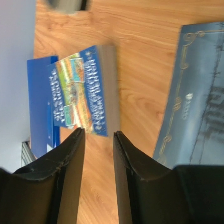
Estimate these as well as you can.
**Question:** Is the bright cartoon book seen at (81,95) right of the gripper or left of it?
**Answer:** left

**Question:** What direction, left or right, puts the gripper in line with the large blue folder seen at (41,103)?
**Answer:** left

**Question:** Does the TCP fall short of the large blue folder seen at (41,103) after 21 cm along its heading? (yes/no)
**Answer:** yes

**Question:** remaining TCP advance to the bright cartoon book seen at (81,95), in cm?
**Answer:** 15.1 cm

